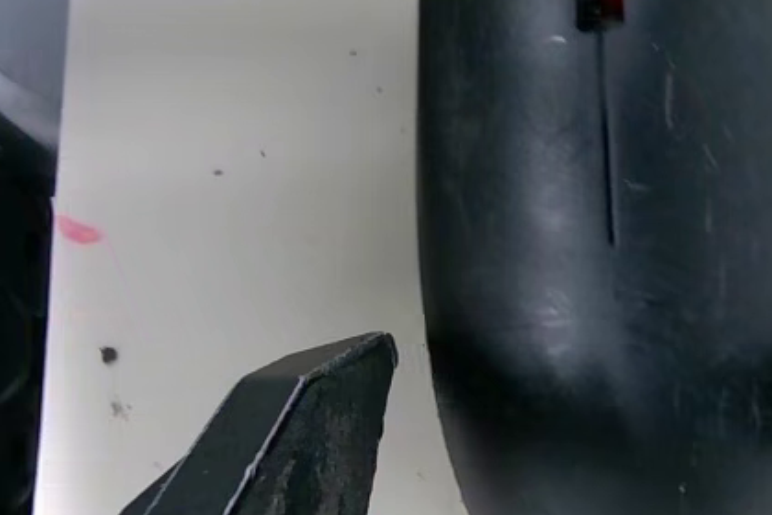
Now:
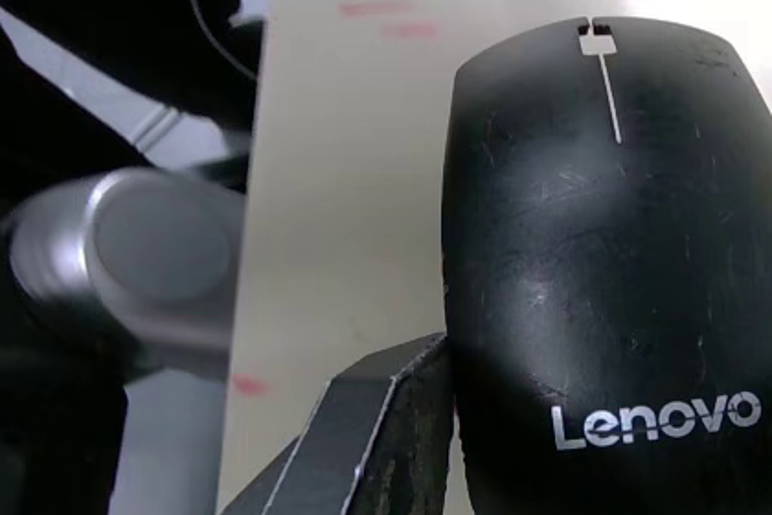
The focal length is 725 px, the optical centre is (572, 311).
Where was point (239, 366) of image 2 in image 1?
[68, 208]
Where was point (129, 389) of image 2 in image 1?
[46, 204]
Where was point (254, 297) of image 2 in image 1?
[86, 113]
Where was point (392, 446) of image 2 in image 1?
on the gripper
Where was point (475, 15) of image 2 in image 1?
out of view
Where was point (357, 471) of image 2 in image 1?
on the gripper
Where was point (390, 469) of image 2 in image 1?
on the gripper
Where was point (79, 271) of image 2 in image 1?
out of view
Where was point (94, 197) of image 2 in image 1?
out of view
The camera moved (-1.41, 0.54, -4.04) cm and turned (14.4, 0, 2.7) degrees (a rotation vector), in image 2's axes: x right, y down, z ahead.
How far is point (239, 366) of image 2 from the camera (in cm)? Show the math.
Same point in image 1: (68, 208)
Lens distortion: too large to triangulate
Estimated depth ≈ 17.7 cm
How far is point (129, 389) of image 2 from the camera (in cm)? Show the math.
Same point in image 1: (46, 204)
Lens distortion: too large to triangulate
Estimated depth ≈ 37.3 cm
